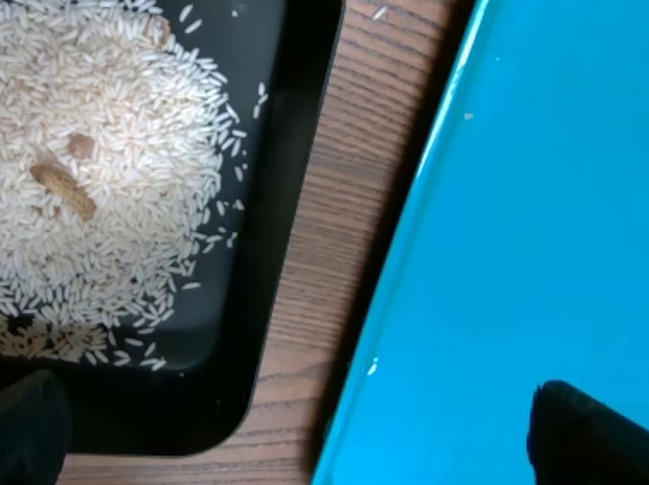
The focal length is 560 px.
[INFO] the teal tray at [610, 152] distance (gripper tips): 21.8 centimetres
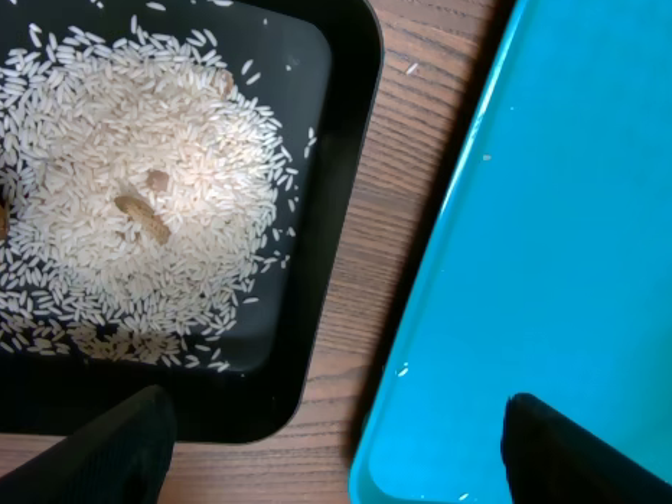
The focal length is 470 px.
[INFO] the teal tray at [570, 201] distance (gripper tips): 20.2 centimetres
